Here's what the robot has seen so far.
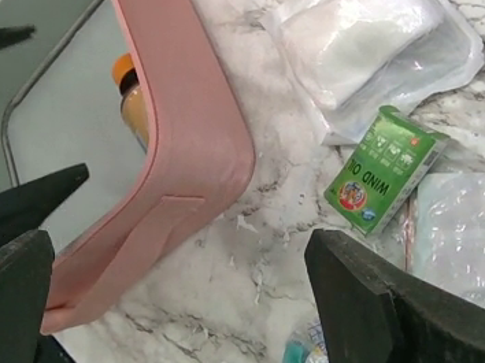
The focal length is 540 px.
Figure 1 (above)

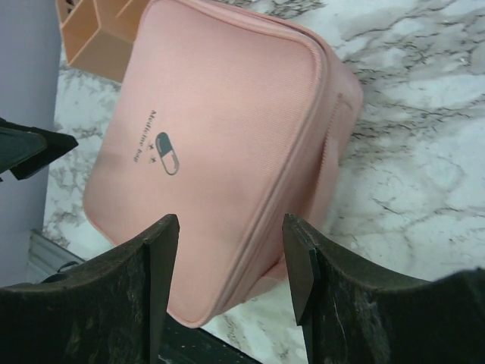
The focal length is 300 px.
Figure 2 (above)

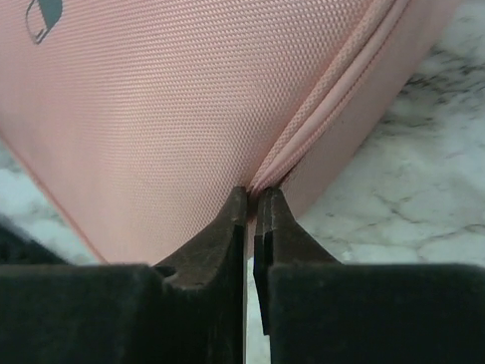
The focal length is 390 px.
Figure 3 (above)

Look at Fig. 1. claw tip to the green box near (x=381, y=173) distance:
0.147m
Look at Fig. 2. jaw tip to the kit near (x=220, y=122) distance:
0.100m
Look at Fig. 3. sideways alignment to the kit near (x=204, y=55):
left: 0.017m
